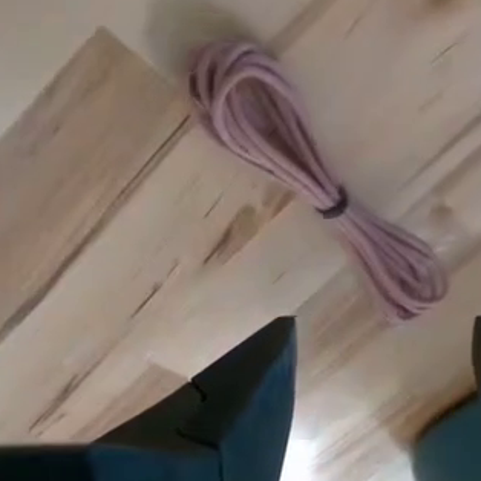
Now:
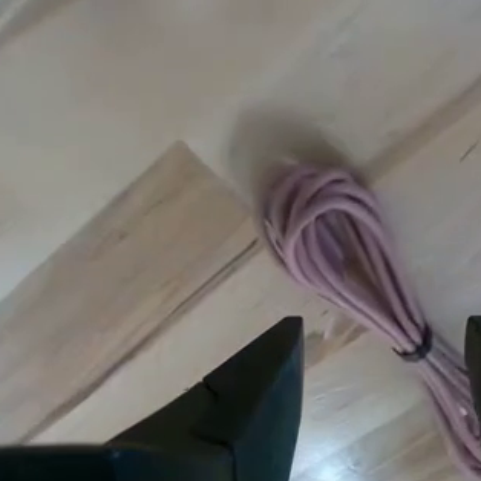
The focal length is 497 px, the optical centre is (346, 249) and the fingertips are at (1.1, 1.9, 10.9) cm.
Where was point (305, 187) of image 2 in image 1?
[222, 60]
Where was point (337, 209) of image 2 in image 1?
[252, 76]
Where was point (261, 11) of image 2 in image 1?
out of view
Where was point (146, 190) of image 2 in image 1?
[73, 81]
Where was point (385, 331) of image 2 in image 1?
[308, 190]
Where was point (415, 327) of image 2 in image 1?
[332, 184]
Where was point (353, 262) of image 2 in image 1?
[273, 130]
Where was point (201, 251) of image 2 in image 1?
[135, 135]
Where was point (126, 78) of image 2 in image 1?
out of view
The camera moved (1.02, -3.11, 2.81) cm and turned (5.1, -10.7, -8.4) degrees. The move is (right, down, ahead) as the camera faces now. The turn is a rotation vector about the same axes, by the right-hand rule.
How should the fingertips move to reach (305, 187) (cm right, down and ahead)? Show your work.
Match in image 1: (222, 60)
Lens distortion: small
Without the rotation = (222, 60) rotated by (-5.1, 10.7, 8.4) degrees = (343, 104)
Disparity in y = 104 - 187 = -83 px
Pixels from centre = 104 - 249 = -145 px
Depth = (focal length * move down - pixels from centre * move ahead) / disparity = (497 * (-3.11) - (-145) * 2.81) / (-83) = (-1545.67 - (-407.45)) / (-83) = -1138.22 / (-83) = 13.7 cm
Right of the camera = (x - centre x) * depth / focal length = (305 - 346) * 13.7 / 497 = -1.1 cm
Down from the camera = (y - centre y) * depth / focal length = (187 - 249) * 13.7 / 497 = -1.7 cm
From the fingertips = (right, down, depth) - fingertips = (-1.1, -1.7, 13.7) - (1.1, 1.9, 10.9) = (-2.2, -3.6, 2.8) cm
If I closed now, would that point be between the fingertips? no
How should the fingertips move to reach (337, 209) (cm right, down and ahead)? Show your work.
Match in image 1: (252, 76)
Lens distortion: small
Without the rotation = (252, 76) rotated by (-5.1, 10.7, 8.4) degrees = (369, 121)
Disparity in y = 121 - 209 = -88 px
Pixels from centre = 121 - 249 = -128 px
Depth = (focal length * move down - pixels from centre * move ahead) / disparity = (497 * (-3.11) - (-128) * 2.81) / (-88) = (-1545.67 - (-359.68)) / (-88) = -1185.99 / (-88) = 13.5 cm
Right of the camera = (x - centre x) * depth / focal length = (337 - 346) * 13.5 / 497 = -0.2 cm
Down from the camera = (y - centre y) * depth / focal length = (209 - 249) * 13.5 / 497 = -1.1 cm
From the fingertips = (right, down, depth) - fingertips = (-0.2, -1.1, 13.5) - (1.1, 1.9, 10.9) = (-1.3, -3.0, 2.6) cm
If I closed now, would that point be between the fingertips? no
